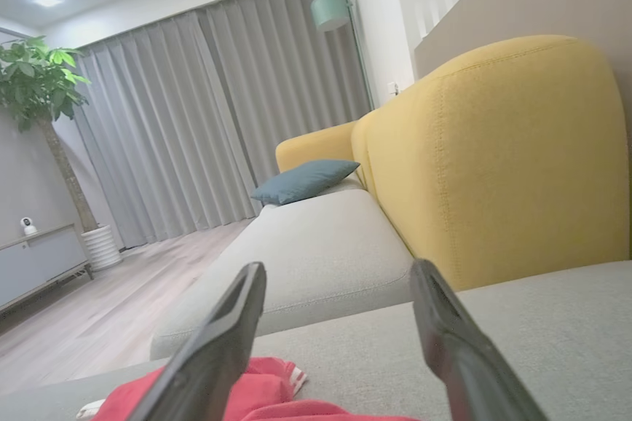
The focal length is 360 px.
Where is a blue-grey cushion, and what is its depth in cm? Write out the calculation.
Position in the image: (301, 183)
Edges: (259, 200), (352, 161)
Span in the image = sqrt((352 - 259)^2 + (200 - 161)^2) = 101 px
Real span ≈ 51.5 cm
Distance from the camera = focal length * real span / span in the image = 360 * 51.5 / 101 = 183.6 cm
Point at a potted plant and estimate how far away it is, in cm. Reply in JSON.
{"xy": [30, 84], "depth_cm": 273.3}
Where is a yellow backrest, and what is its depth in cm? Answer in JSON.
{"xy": [489, 151], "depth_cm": 51.2}
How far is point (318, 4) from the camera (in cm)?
292.0
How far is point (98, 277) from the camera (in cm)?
292.2
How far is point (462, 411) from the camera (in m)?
0.072
